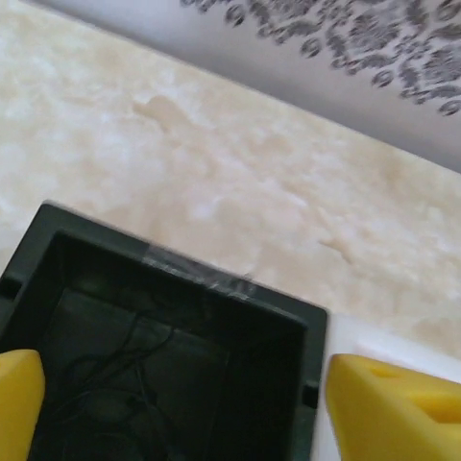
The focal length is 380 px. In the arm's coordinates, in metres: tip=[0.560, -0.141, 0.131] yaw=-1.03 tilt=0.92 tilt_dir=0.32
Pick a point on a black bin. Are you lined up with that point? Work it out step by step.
Black bin: pixel (175, 359)
Going straight down, the gripper lands at: (120, 389)
Gap right in the image: about 0.028 m
Gap up in the image: about 0.016 m
Image right, in the arm's axes = (cos(yaw), sin(yaw)) = (cos(-1.03), sin(-1.03)) = (0.515, -0.857)
Image up, in the arm's axes = (-sin(yaw), cos(yaw)) = (0.857, 0.515)
Move = gap right * image right + gap up * image up = 0.028 * (0.515, -0.857) + 0.016 * (0.857, 0.515) = (0.028, -0.016) m
Goal = tip + move = (0.560, -0.141) + (0.028, -0.016) = (0.588, -0.157) m
Distance to move = sqrt(0.028^2 + (-0.016)^2) = 0.032 m
Lined up (within 0.02 m)? 0.032 >= 0.02, so no
